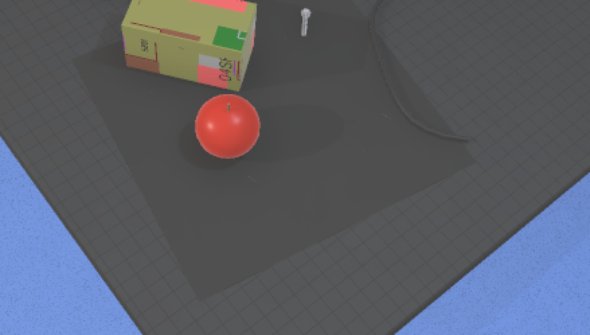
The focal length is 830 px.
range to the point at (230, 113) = 77cm
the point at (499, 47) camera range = 91cm
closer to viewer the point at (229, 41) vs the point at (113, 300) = the point at (229, 41)
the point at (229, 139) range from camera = 77cm
